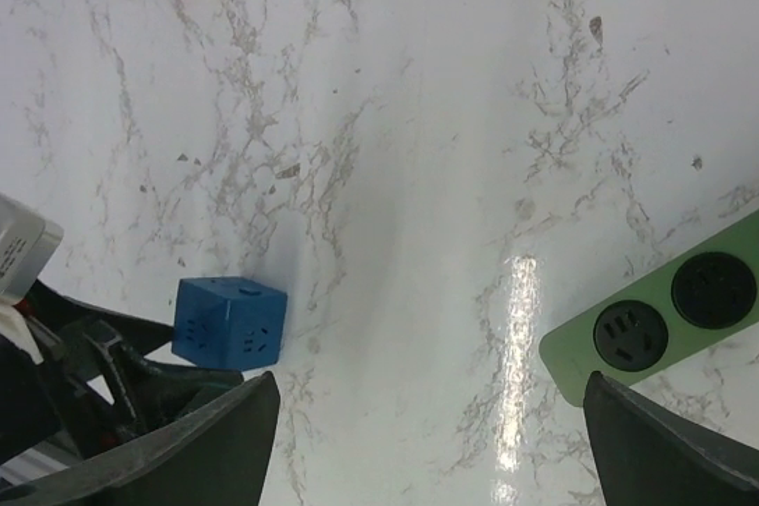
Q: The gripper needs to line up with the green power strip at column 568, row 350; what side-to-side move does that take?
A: It comes to 7.4 cm right.
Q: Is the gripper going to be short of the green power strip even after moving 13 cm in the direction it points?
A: no
